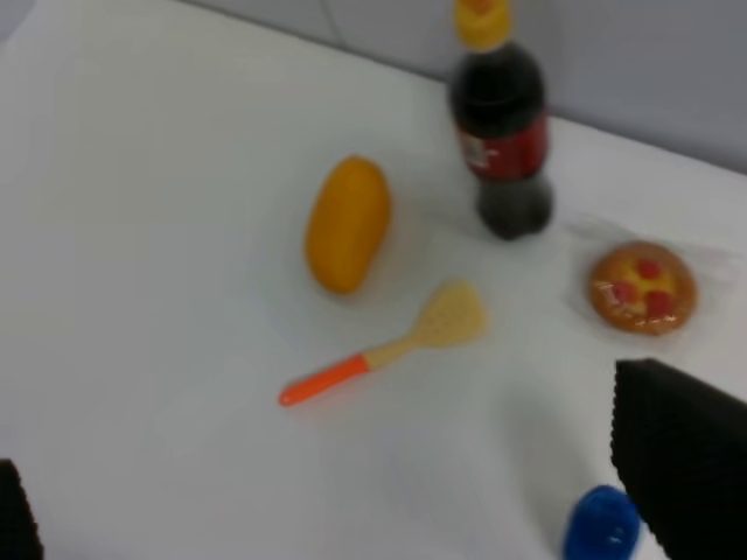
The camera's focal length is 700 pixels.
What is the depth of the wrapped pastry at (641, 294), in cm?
53.8
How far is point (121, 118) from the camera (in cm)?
72.6
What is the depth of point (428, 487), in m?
0.508
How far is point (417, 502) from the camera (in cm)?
50.6
